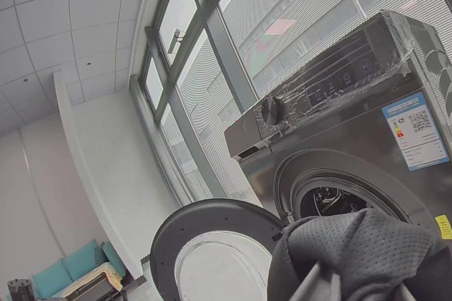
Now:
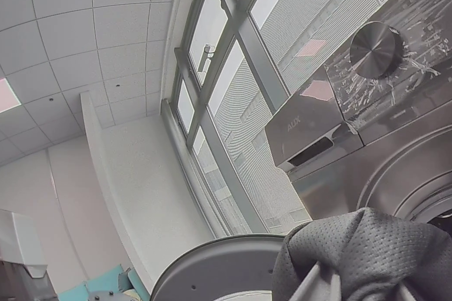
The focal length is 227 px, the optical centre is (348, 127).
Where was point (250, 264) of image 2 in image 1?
[214, 214]
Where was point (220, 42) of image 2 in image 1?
[189, 28]
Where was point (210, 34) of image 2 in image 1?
[180, 20]
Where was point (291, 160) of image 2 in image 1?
[239, 154]
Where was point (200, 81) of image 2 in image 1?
[170, 62]
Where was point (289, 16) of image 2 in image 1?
[253, 13]
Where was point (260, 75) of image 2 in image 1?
[222, 59]
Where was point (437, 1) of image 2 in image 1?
[295, 94]
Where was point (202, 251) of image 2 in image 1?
[187, 207]
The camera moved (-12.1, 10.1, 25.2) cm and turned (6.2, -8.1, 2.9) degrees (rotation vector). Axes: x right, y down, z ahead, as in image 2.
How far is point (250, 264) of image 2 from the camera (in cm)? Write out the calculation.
In image 1: (214, 214)
Lens distortion: too large to triangulate
Depth: about 28.4 cm
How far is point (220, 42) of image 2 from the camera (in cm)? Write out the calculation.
In image 1: (189, 28)
Lens distortion: too large to triangulate
Depth: about 187.2 cm
